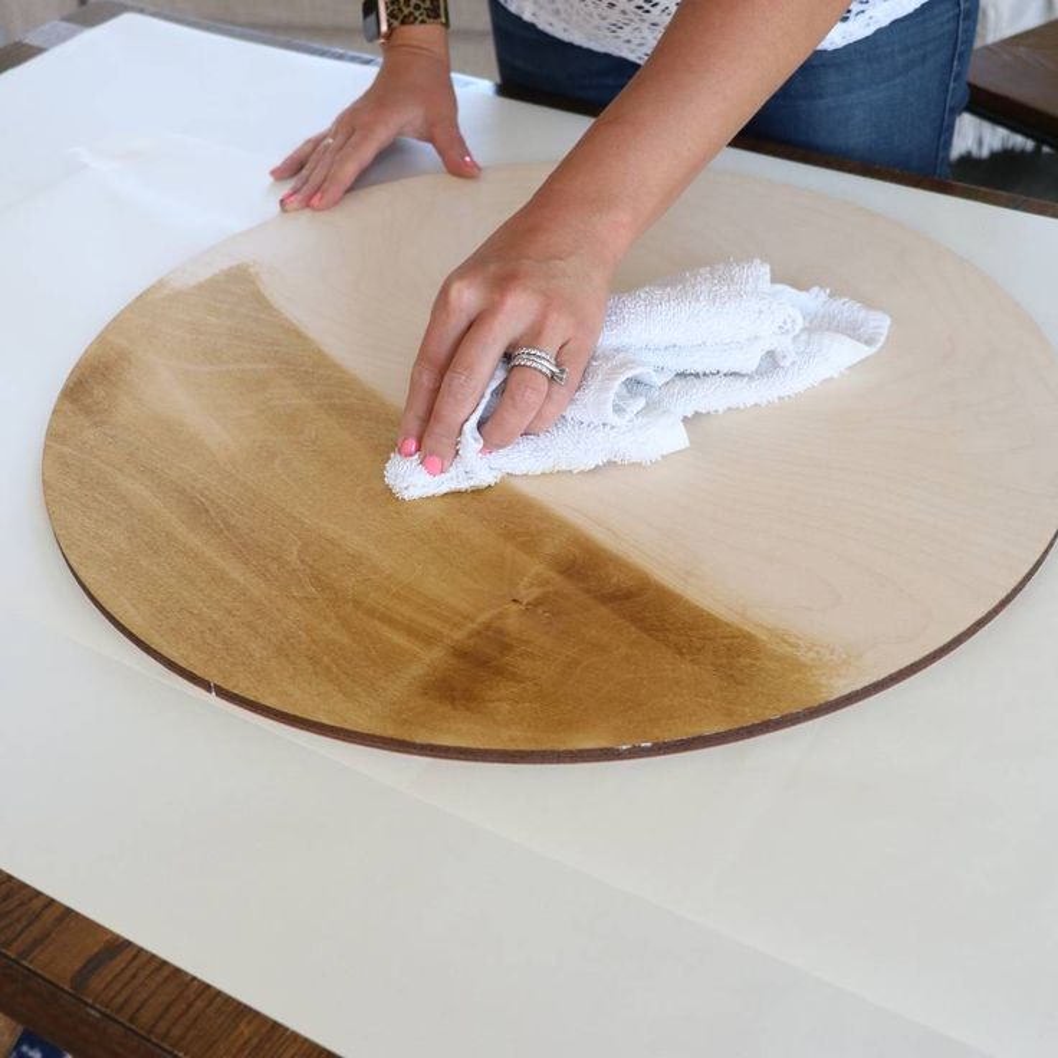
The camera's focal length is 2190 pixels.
> If I'm looking through this camera, how far away is the white terry cloth towel at (670, 373) (meters)? Format: JSON
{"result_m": 1.43}
> What's the span of the white terry cloth towel at (670, 373) along its longest direction (meters)? Format: JSON
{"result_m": 0.34}
